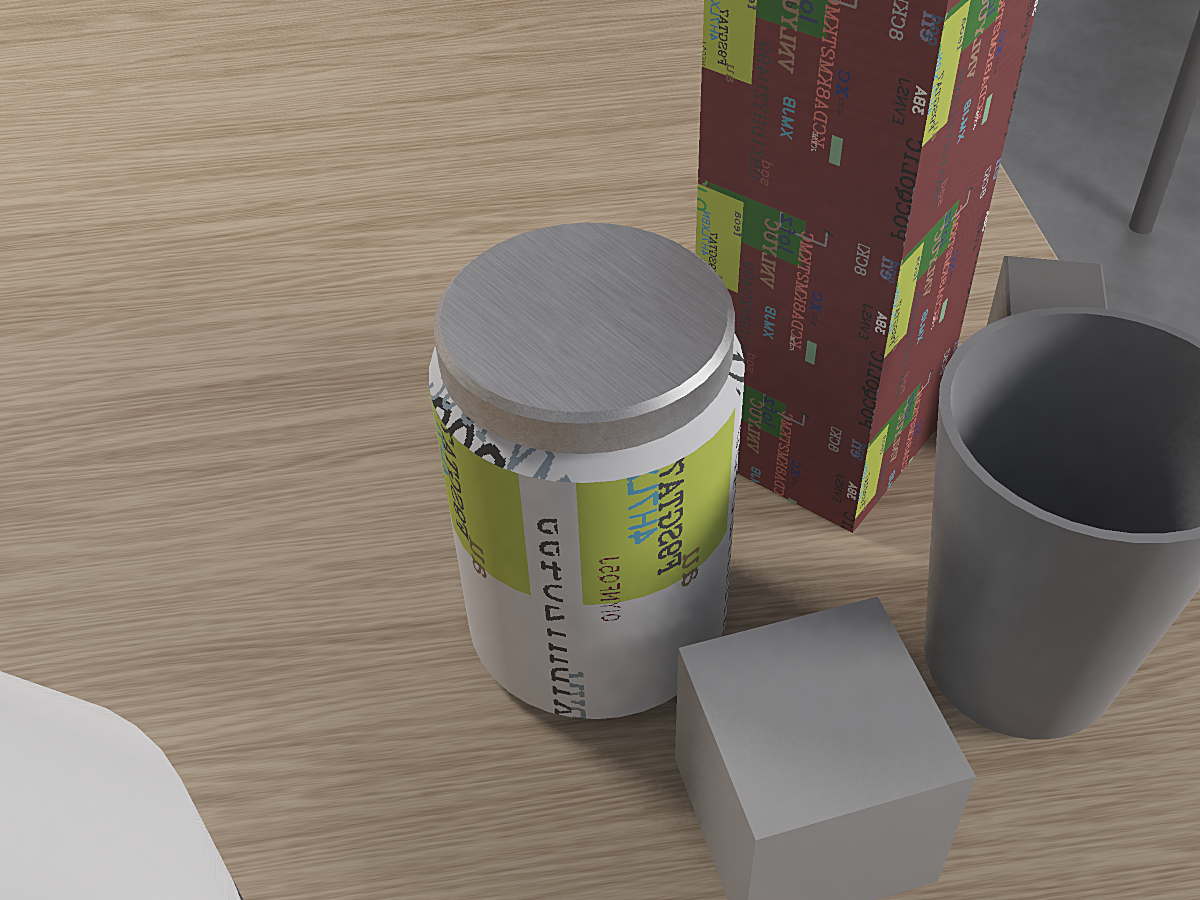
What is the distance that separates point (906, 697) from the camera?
1.166ft

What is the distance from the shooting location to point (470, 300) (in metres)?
0.354

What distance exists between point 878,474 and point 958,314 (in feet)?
0.204

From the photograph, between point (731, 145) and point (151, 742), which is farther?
point (731, 145)

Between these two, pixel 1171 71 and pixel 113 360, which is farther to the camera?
pixel 1171 71

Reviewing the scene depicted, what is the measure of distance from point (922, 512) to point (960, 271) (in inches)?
3.63

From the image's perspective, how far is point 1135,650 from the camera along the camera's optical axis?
0.372m

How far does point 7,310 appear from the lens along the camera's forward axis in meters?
0.570

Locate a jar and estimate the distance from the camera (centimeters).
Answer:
(589,460), 33.4 centimeters

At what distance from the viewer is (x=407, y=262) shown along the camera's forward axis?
0.586 m

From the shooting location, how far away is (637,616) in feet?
1.245

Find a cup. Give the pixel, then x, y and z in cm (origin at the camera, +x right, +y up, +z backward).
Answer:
(1080, 456), at (15.0, -0.2, -41.1)

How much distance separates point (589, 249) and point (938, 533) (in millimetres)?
130

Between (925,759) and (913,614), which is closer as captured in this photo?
(925,759)

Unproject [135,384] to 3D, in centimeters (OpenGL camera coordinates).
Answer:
(-18.9, 2.7, -53.6)

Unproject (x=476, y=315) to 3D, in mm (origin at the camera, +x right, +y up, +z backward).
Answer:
(-33, 36, -349)

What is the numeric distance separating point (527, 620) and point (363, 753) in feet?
0.254

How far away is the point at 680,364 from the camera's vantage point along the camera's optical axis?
1.097ft

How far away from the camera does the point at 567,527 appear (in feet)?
1.141
